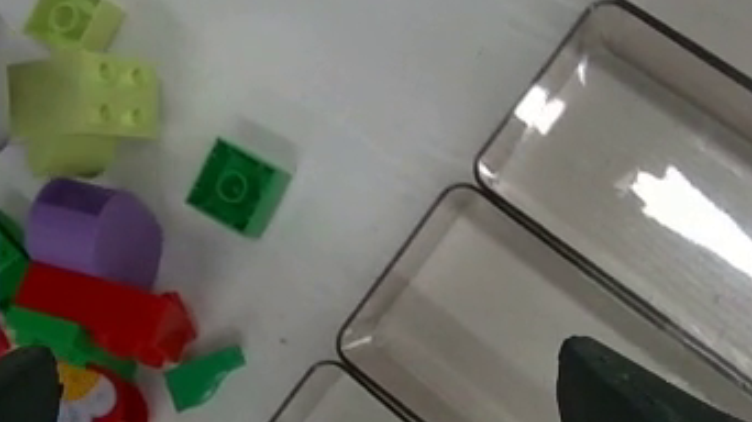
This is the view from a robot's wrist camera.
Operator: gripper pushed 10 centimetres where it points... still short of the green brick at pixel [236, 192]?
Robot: yes
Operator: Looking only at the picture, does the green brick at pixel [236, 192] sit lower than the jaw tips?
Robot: no
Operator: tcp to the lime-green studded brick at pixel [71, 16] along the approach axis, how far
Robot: 25.5 centimetres
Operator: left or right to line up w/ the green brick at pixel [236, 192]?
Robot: left
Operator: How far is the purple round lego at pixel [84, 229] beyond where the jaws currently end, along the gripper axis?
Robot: 14.0 centimetres
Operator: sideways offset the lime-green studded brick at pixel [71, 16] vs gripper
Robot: left: 11.4 centimetres
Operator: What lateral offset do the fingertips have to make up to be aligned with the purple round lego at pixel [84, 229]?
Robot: left: 9.1 centimetres
